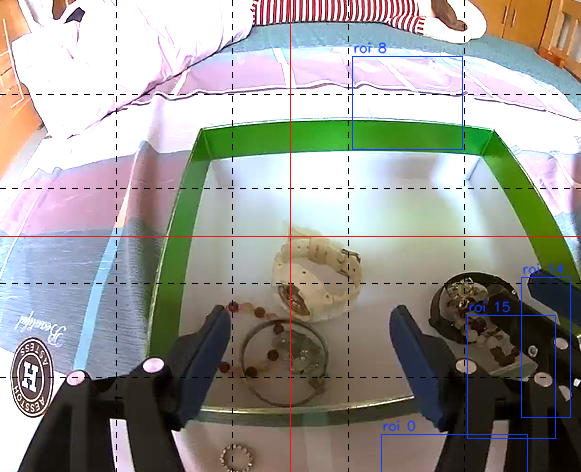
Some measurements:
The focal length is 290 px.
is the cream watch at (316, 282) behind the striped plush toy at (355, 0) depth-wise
no
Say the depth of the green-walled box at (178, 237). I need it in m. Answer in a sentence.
The green-walled box at (178, 237) lies at roughly 0.17m from the camera.
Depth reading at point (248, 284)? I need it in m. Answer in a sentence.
The camera sees point (248, 284) at a depth of 0.22m.
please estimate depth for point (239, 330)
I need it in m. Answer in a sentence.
Point (239, 330) has a depth from the camera of 0.20m.
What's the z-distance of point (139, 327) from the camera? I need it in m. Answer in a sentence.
From where the picture was taken, point (139, 327) is about 0.20m away.
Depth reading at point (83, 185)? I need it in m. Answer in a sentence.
In this image, the depth of point (83, 185) is roughly 0.31m.
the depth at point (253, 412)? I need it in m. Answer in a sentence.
Point (253, 412) is at a depth of 0.10m.
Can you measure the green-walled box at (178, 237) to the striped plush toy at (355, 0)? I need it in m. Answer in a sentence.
Measured point to point, the green-walled box at (178, 237) and the striped plush toy at (355, 0) are 0.89m apart.
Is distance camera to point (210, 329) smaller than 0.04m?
no
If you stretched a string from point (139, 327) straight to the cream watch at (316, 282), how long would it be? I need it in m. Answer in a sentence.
The segment joining point (139, 327) and the cream watch at (316, 282) has a length of 0.15m.
